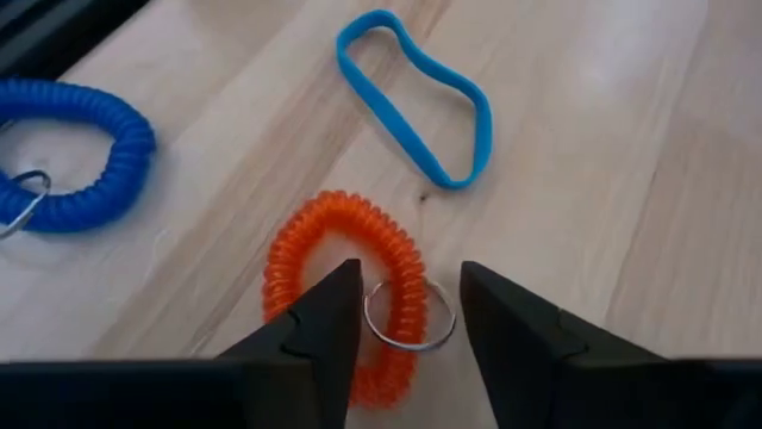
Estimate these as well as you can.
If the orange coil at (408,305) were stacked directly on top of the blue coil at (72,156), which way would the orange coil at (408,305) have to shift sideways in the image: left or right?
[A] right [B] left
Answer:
[B] left
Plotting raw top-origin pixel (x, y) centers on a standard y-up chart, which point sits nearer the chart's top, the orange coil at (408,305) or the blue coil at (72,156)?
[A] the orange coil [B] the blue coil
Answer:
[A] the orange coil
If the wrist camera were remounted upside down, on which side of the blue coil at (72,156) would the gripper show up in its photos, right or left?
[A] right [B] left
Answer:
[B] left
